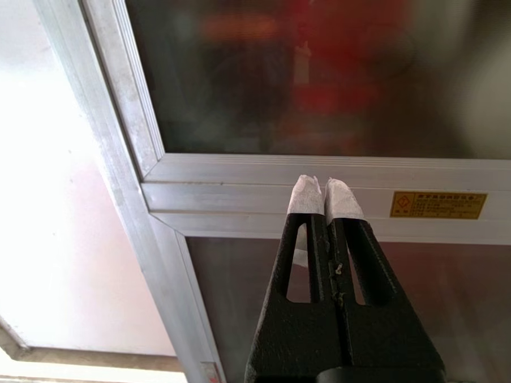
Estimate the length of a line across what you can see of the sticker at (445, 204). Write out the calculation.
True span ≈ 9.0 cm
Endpoints: (392, 203), (482, 206)
Apparent span = sqrt((482 - 392)^2 + (206 - 203)^2) = 90 px
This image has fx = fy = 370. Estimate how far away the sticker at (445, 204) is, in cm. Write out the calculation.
Distance from the camera = focal length * true span / apparent span = 370 * 9.0 / 90 = 37.0 cm
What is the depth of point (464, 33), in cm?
28.5
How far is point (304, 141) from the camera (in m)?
0.348
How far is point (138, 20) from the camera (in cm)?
29.0
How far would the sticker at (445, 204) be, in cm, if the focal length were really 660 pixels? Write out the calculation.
Distance from the camera = focal length * true span / apparent span = 660 * 9.0 / 90 = 66.0 cm
